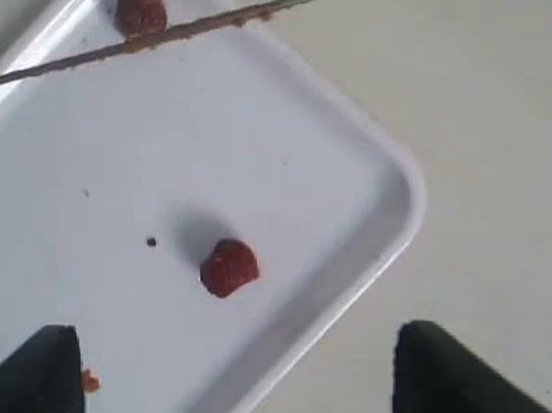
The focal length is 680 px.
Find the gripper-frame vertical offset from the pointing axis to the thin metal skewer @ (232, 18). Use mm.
The gripper should go 34 millimeters up.

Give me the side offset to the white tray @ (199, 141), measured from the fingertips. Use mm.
Close to 15 millimeters left.

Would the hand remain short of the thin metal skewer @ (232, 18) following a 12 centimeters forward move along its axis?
yes

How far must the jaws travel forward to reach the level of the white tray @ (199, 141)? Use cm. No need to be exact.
About 20 centimeters.

